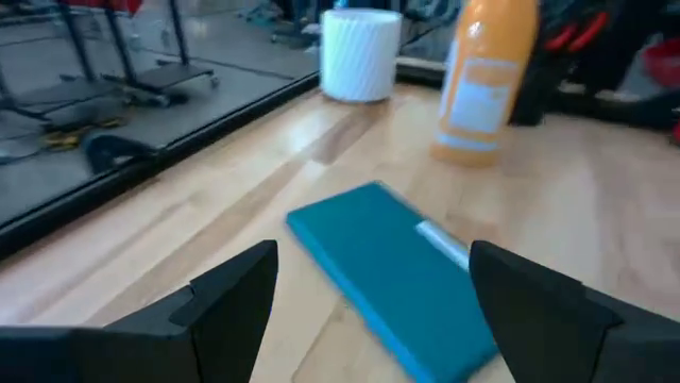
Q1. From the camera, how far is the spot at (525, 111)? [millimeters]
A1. Approximately 513 millimeters.

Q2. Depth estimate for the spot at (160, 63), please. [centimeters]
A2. Depth: 320.4 centimeters.

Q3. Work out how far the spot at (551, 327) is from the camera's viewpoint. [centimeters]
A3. Close to 7.1 centimeters.

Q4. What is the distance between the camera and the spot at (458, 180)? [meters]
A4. It's roughly 0.389 meters from the lens.

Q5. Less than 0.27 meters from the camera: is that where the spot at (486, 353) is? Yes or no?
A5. Yes

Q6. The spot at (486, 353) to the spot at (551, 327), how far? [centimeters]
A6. Estimated: 16.6 centimeters.

